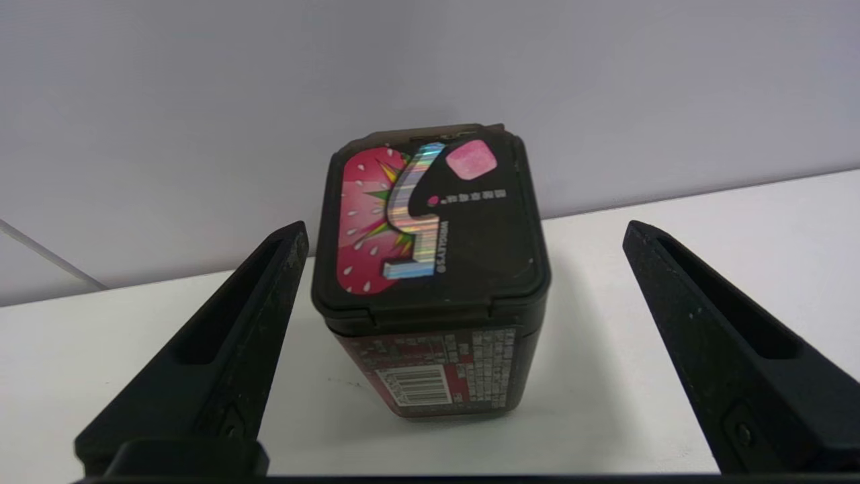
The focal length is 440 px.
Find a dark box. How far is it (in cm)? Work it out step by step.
Pixel: (431, 271)
Endpoints: (314, 277), (548, 265)
Apparent span = √((548 − 314)² + (277 − 265)²) = 234 px
True span ≈ 4.1 cm
Depth = focal length × true span ÷ apparent span = 440 × 4.1 ÷ 234 = 7.7 cm
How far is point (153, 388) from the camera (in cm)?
6.9
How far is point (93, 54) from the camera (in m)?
0.104
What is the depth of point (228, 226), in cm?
16.1
